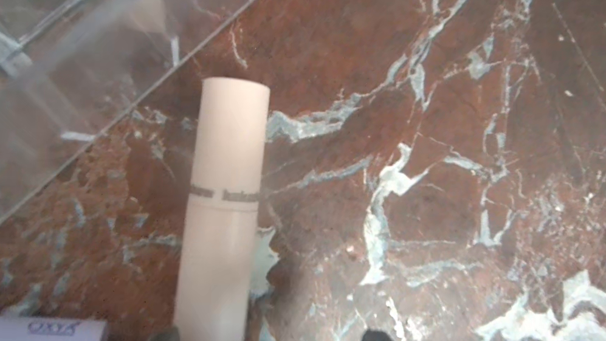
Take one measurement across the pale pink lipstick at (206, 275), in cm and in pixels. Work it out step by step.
True size: about 1.9 cm
Opposite edges: (178, 272), (251, 280)
Size in the image = sqrt((251 - 178)^2 + (280 - 272)^2) = 73 px
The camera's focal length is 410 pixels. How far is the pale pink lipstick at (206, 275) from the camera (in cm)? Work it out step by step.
Depth = focal length * true size / size in the image = 410 * 1.9 / 73 = 10.7 cm
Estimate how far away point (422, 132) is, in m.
0.133
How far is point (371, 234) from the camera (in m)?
0.128
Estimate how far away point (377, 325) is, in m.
0.126
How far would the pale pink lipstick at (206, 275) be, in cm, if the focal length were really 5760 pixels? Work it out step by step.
Depth = focal length * true size / size in the image = 5760 * 1.9 / 73 = 149.9 cm
